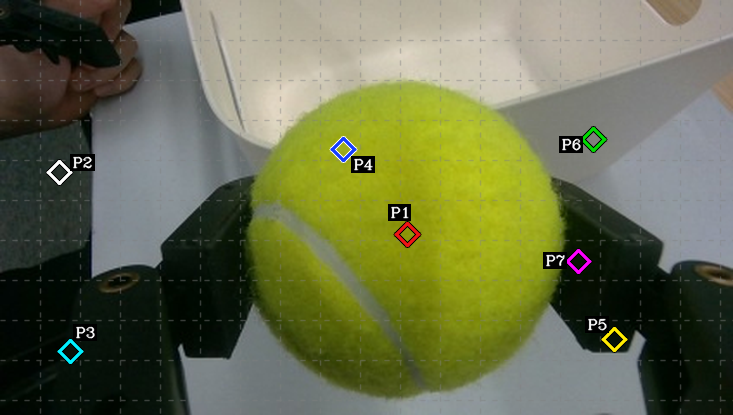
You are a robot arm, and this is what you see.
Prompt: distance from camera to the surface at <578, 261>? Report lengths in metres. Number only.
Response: 0.081

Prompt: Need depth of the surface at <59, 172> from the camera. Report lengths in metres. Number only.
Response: 1.065

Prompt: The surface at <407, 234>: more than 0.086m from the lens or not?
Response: No.

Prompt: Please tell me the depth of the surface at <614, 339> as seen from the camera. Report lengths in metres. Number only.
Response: 0.077

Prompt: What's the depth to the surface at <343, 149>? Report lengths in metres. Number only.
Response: 0.063

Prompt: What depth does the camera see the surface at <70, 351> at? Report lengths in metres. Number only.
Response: 0.053

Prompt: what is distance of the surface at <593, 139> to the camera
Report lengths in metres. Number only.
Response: 0.191

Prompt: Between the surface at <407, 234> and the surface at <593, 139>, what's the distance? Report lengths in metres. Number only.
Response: 0.177

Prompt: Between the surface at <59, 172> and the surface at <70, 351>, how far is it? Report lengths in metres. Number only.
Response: 1.317

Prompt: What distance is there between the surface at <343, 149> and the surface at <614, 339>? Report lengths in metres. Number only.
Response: 0.068

